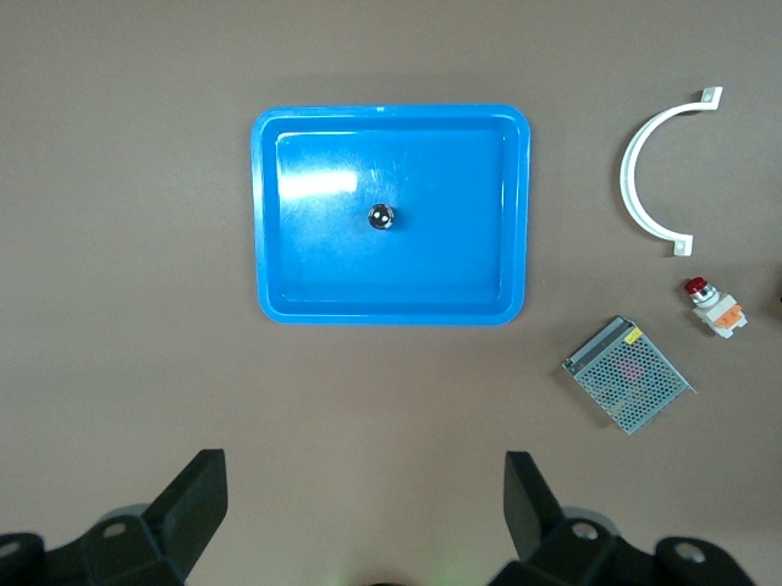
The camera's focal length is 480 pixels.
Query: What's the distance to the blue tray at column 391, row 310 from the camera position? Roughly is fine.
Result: about 24 in
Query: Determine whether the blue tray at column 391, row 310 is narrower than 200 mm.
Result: no
